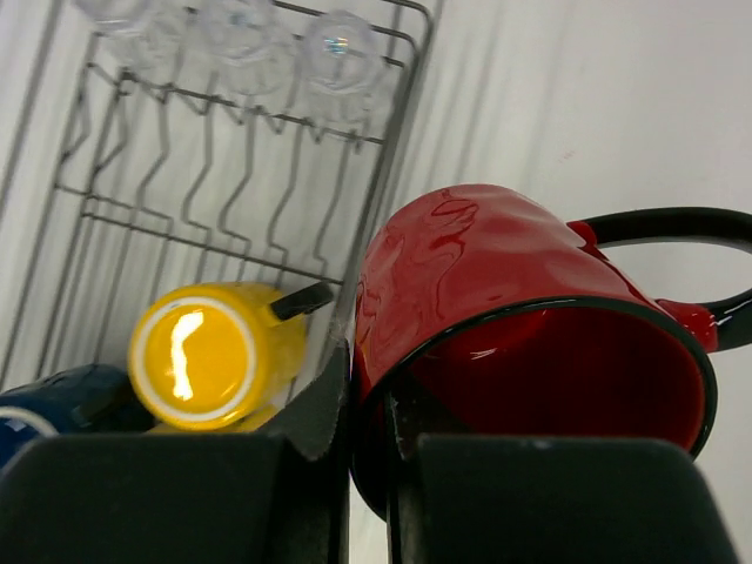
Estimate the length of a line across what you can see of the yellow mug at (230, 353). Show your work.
Physical size ~ 7.9 cm
Opposite edges: (230, 283), (230, 424)
Size in the image = 424 - 283 = 141 px
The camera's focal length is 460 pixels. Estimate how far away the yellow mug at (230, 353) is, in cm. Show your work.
Depth = focal length * physical size / size in the image = 460 * 7.9 / 141 = 25.8 cm
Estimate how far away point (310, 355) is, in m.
0.358
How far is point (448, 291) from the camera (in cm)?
10.6
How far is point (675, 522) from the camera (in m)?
0.030
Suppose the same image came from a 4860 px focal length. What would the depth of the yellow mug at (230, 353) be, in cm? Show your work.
Depth = focal length * physical size / size in the image = 4860 * 7.9 / 141 = 272.3 cm
